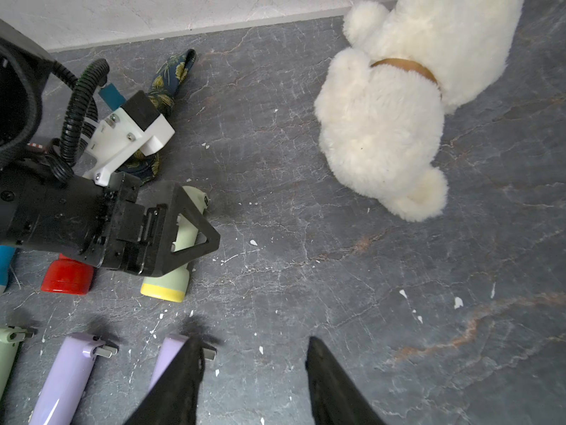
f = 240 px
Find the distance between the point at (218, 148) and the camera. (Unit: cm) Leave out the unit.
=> 31.9
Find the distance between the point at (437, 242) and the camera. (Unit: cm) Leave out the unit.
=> 26.4
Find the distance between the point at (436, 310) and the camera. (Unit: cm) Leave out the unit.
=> 24.5
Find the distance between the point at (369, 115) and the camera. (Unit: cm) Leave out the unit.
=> 20.2
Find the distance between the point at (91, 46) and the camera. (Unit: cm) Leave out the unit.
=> 40.7
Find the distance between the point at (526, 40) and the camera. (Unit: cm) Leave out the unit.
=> 33.1
